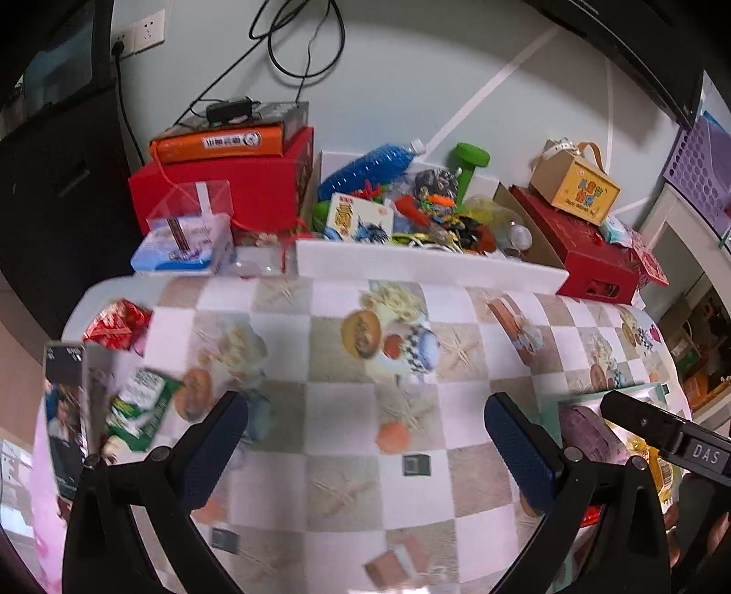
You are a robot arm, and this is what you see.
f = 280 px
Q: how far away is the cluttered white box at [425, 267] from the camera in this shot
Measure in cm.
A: 33.5 centimeters
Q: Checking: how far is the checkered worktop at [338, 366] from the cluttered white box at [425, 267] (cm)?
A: 16.4 centimeters
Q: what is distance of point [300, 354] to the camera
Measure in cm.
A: 25.5 centimeters
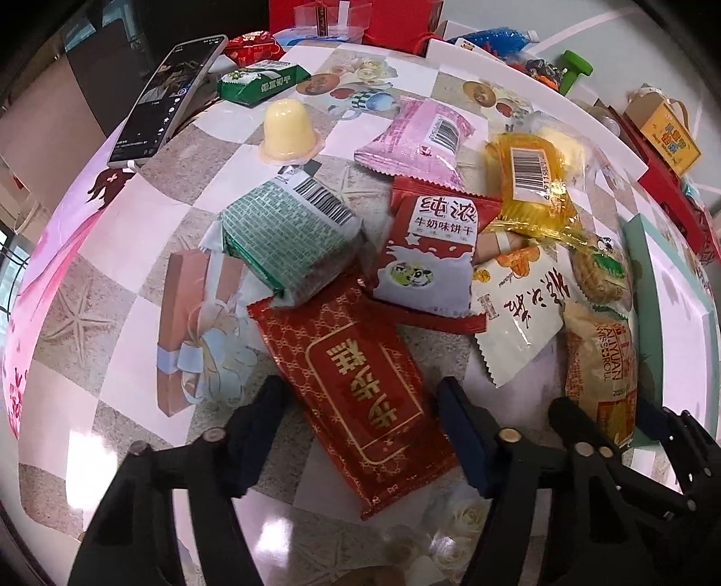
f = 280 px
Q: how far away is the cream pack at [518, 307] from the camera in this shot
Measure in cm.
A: 12.4 centimeters
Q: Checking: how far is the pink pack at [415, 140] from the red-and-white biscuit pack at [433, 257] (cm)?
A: 7.5 centimeters
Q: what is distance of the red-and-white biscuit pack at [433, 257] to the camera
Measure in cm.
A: 10.9 centimeters
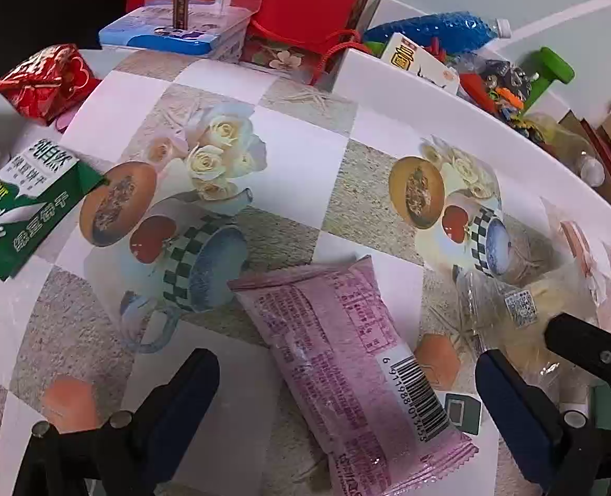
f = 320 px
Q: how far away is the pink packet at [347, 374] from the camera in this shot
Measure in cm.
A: 10.0 centimeters
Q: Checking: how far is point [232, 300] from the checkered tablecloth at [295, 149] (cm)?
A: 9.3 centimeters
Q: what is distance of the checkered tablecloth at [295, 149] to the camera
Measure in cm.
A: 17.9 centimeters
